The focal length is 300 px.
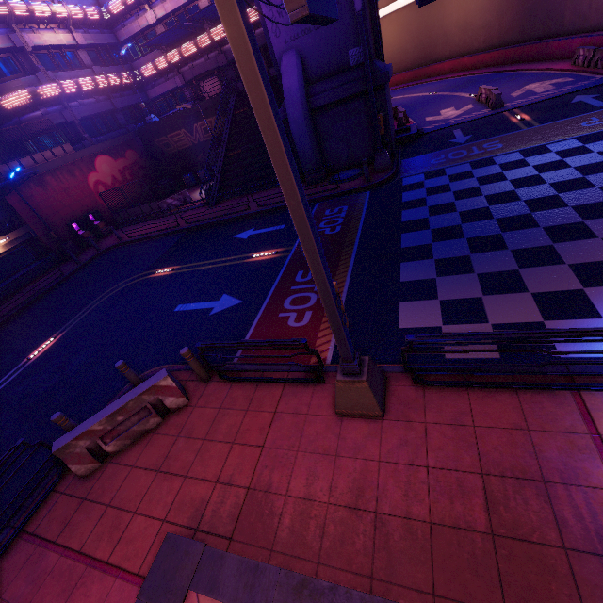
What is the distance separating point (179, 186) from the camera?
31766 millimetres

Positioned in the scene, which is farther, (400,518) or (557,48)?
(557,48)

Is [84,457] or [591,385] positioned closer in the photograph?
[591,385]

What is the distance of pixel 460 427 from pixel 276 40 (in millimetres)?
18651

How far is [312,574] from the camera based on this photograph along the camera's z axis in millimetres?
3922

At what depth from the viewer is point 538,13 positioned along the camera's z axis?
23844 mm

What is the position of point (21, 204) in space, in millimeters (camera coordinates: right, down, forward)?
(-18870, -6501, 20297)

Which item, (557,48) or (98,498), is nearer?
(98,498)

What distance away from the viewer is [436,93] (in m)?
28.2

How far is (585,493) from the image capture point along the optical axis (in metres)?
3.70

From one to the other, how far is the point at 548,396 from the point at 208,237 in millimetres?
15659

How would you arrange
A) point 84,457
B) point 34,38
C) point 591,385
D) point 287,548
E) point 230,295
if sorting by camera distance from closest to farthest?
1. point 287,548
2. point 591,385
3. point 84,457
4. point 230,295
5. point 34,38

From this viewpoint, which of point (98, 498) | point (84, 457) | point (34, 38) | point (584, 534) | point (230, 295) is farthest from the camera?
point (34, 38)

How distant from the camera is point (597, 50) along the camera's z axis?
57.7 ft

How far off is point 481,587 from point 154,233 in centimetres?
2222

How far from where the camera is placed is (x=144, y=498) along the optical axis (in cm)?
549

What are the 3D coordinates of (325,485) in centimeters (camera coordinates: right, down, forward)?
(37, 287, 470)

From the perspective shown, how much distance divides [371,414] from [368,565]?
205cm

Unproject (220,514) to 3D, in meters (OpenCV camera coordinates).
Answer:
(-1.31, 3.44, 4.86)

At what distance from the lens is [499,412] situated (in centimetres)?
473

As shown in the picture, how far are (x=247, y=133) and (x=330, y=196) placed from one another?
38.1ft

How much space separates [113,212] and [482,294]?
28.3 metres

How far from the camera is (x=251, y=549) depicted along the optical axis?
4.35 meters
